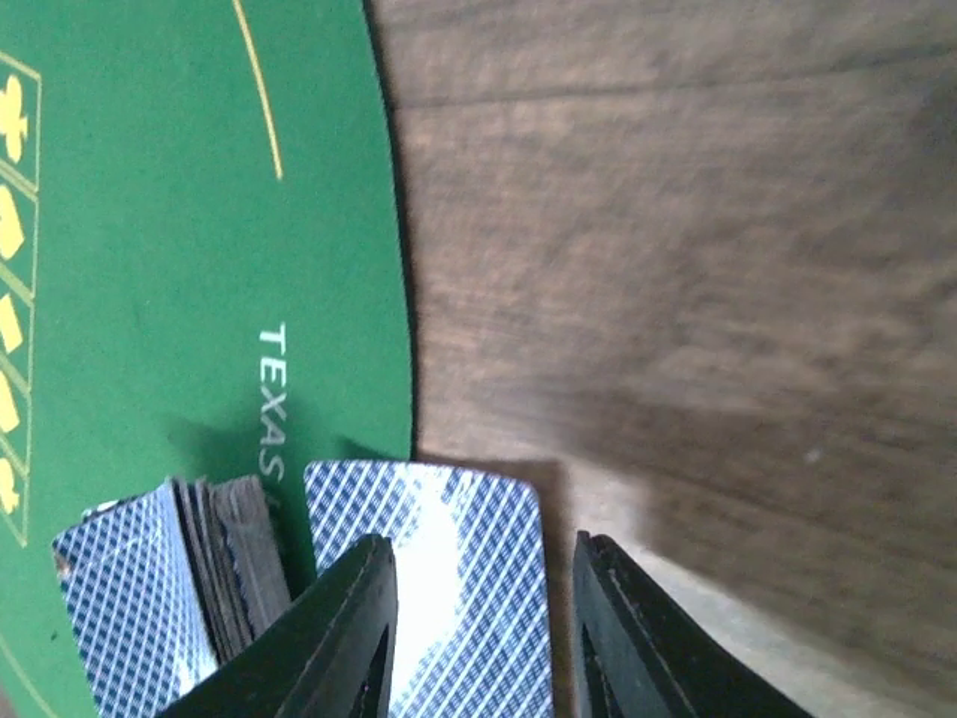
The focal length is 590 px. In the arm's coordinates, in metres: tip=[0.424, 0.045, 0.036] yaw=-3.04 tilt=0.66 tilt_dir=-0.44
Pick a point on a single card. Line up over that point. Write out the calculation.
Single card: pixel (450, 554)
Spot straight below the gripper: (540, 530)
Gap right in the picture ≈ -0.020 m
Gap up in the picture ≈ -0.009 m
Picture right, in the arm's axes = (cos(yaw), sin(yaw)) = (cos(-3.04), sin(-3.04)) = (-0.995, -0.101)
Picture up, in the arm's axes = (-sin(yaw), cos(yaw)) = (0.101, -0.995)
Move = gap right × picture right + gap up × picture up = -0.020 × (-0.995, -0.101) + (-0.009) × (0.101, -0.995) = (0.019, 0.011) m
New position = tip + move = (0.424, 0.045) + (0.019, 0.011) = (0.443, 0.056) m
Distance to move = √(0.019² + 0.011²) = 0.022 m
Lined up before the move (within 0.02 m)? 0.022 ≥ 0.02, so no
